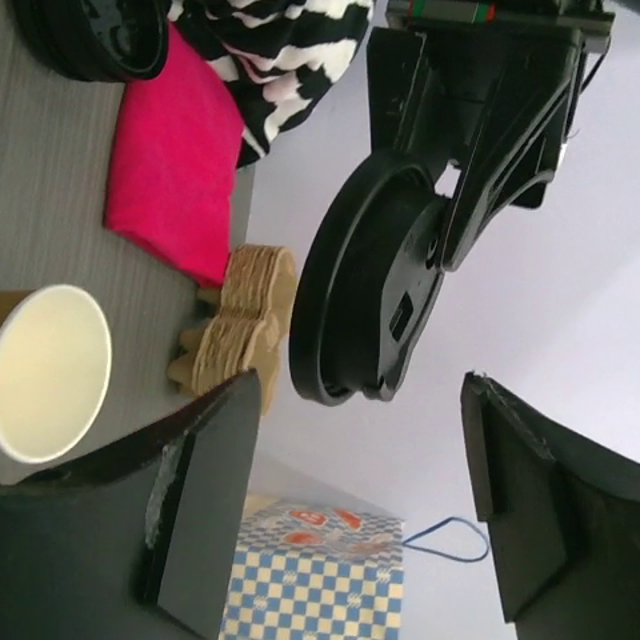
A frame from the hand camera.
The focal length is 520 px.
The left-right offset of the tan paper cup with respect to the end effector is 0.185 meters to the left.
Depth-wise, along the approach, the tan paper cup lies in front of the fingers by 0.083 meters.
